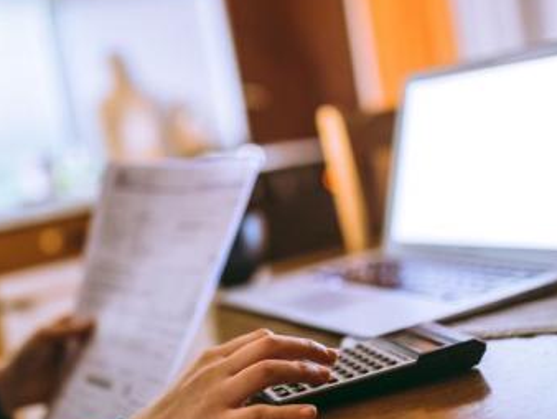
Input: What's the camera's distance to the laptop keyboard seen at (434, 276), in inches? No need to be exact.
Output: The camera is 49 inches from the laptop keyboard seen at (434, 276).
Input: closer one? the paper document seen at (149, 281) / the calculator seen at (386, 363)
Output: The calculator, I think.
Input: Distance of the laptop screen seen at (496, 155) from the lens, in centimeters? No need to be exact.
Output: Maybe 128 centimeters.
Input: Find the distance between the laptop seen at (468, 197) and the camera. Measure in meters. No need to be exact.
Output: It's about 1.31 meters away.
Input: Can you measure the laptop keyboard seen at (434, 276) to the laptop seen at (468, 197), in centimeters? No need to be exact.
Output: They're about 12 centimeters apart.
